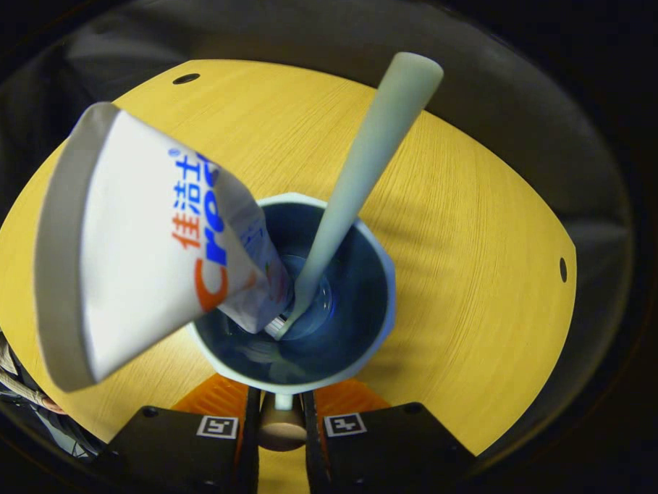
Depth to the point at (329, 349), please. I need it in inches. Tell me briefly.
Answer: Roughly 4.3 in.
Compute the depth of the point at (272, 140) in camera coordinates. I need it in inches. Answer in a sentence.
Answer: The camera is 8.6 in from the point at (272, 140).
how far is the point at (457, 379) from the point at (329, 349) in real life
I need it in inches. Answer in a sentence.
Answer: They're about 6.5 in apart.
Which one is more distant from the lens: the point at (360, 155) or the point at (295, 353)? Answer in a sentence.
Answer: The point at (295, 353) is more distant.
